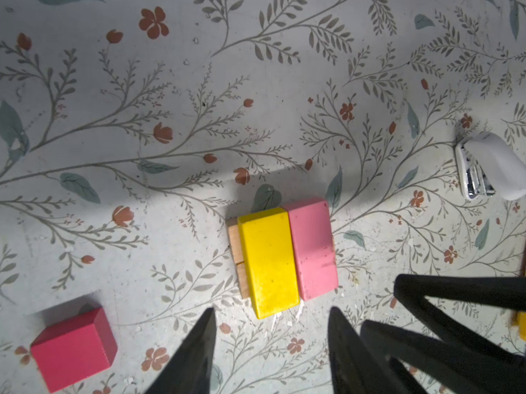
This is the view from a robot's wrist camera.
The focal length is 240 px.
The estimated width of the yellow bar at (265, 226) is 3.1 cm.
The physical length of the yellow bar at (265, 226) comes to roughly 6.2 cm.
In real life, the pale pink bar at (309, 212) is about 6.3 cm long.
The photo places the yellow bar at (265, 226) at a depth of 14.5 cm.
